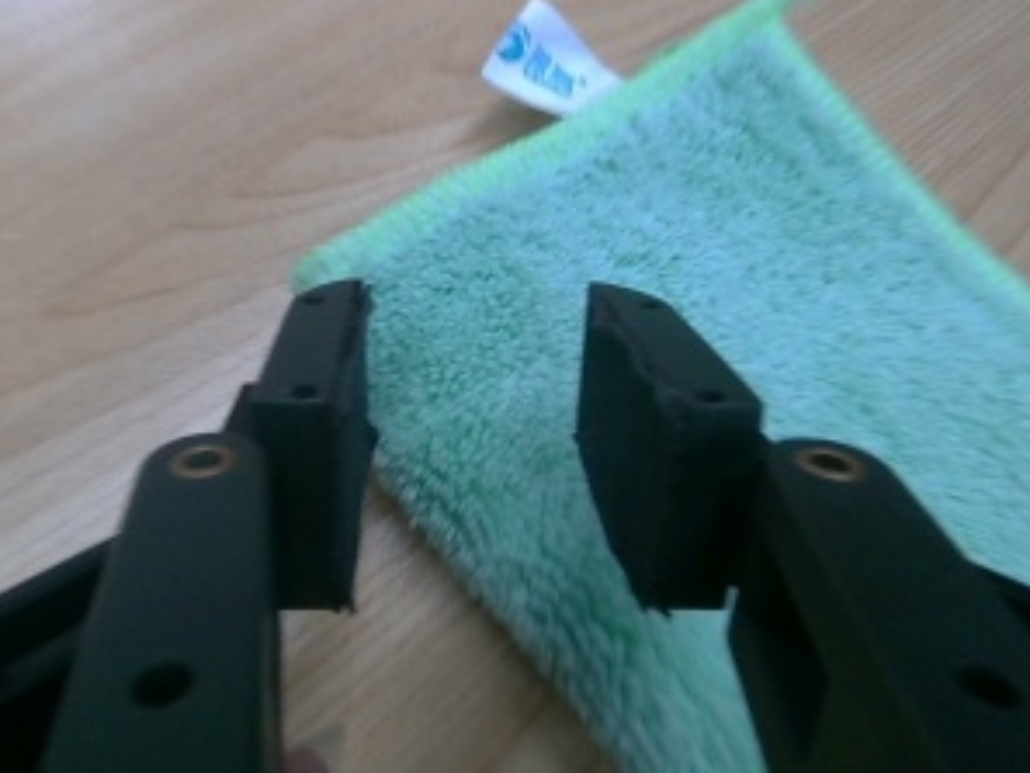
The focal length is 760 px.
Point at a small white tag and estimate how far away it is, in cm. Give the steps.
Pixel: (542, 67)
Opposite edges: (508, 34), (594, 99)
Size in the image = sqrt((594 - 508)**2 + (99 - 34)**2) = 108 px
Real size ~ 2.1 cm
Depth = focal length * real size / size in the image = 760 * 2.1 / 108 = 14.8 cm
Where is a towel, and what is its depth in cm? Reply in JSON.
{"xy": [716, 192], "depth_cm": 14.6}
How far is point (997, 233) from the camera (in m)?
0.166
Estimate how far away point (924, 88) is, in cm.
18.1
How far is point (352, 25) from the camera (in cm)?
16.5
